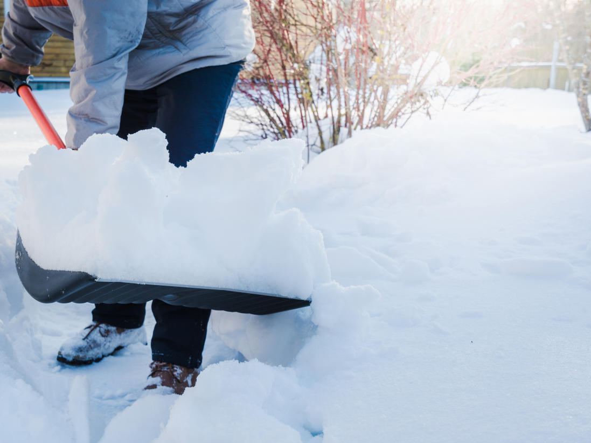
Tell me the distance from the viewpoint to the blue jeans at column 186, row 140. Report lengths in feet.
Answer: 5.4 feet.
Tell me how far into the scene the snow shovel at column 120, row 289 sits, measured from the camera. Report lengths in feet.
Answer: 4.3 feet.
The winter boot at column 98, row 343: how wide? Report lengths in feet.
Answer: 0.3 feet.
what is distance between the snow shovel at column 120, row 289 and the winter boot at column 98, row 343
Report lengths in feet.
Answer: 1.9 feet.
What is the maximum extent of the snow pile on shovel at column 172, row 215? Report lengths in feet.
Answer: 2.0 feet.
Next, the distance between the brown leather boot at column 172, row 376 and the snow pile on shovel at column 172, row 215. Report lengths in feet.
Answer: 1.4 feet.
